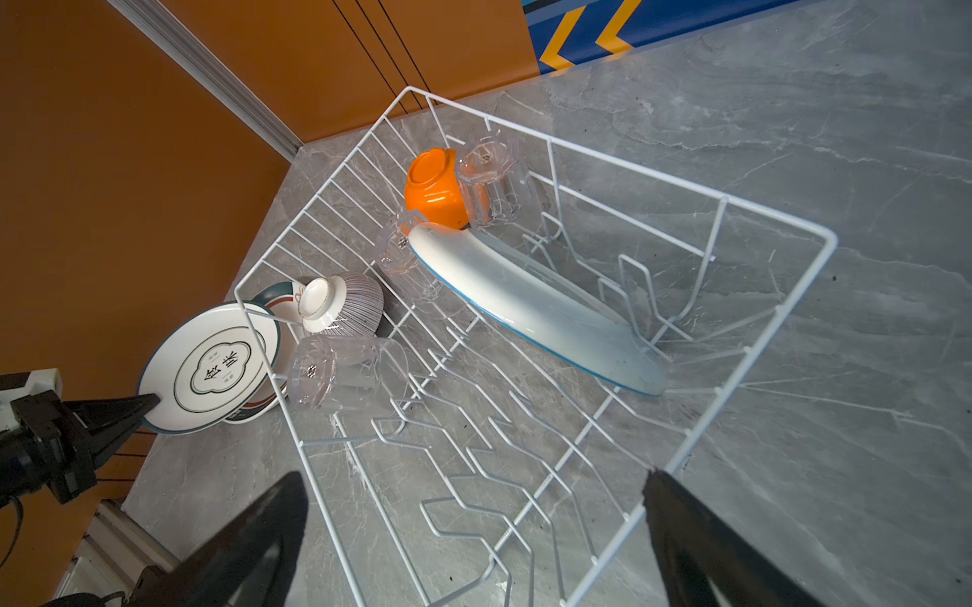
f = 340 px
Side offset from my fingertips to the orange bowl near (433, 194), in centimeters? Use a full sentence.
=> For the fingers to line up with the orange bowl, the hand should shift 4.3 centimetres to the left.
Project the fingertip-to-orange bowl vector onto the approach axis: how long is it, in centimeters? Use a full sentence.
=> Along the gripper's pointing direction, the orange bowl lies ahead of the fingertips by 34.6 centimetres.
